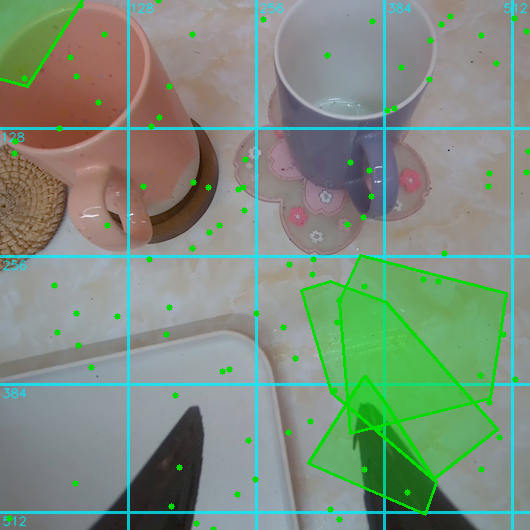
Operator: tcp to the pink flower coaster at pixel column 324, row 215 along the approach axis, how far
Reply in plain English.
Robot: Looks like 0.159 m.
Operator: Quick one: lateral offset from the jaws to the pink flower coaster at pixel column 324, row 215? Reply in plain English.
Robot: 0.035 m to the right, roughly.
